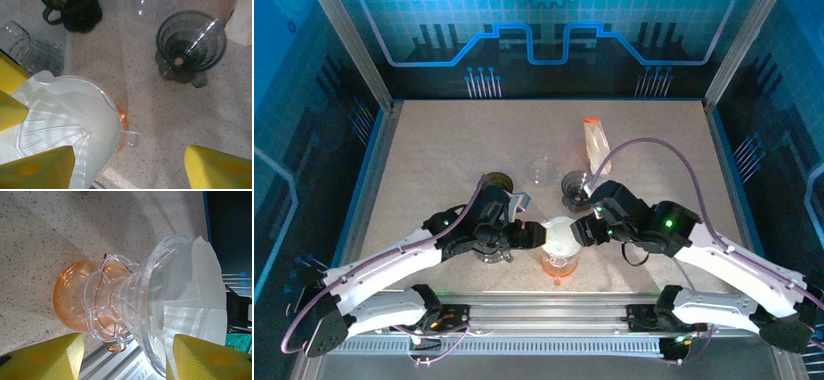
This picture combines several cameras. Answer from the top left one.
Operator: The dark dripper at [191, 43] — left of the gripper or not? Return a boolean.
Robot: false
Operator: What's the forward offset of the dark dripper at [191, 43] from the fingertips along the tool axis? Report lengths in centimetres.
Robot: 22.5 cm
